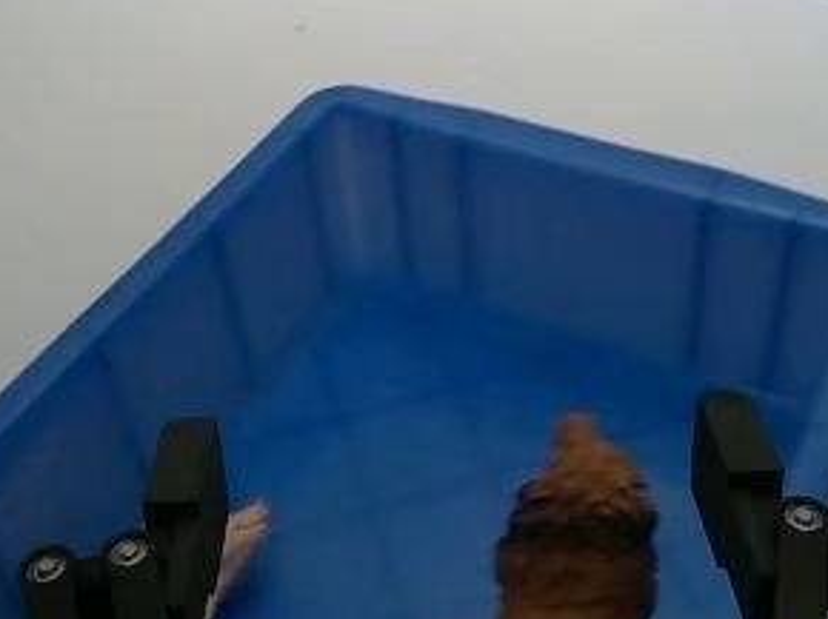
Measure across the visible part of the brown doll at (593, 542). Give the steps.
Actual size ~ 3.1 cm
Edge pixels: (502, 537), (656, 547)
Size in pixels = sqrt((656 - 502)**2 + (547 - 537)**2) = 154 px
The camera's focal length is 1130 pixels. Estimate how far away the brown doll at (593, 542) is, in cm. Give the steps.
Distance from the camera = focal length * actual size / size in pixels = 1130 * 3.1 / 154 = 22.7 cm
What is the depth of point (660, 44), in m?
0.473
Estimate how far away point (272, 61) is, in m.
0.488
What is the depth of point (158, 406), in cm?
29.7
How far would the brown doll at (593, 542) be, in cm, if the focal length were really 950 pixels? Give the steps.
Distance from the camera = focal length * actual size / size in pixels = 950 * 3.1 / 154 = 19.1 cm
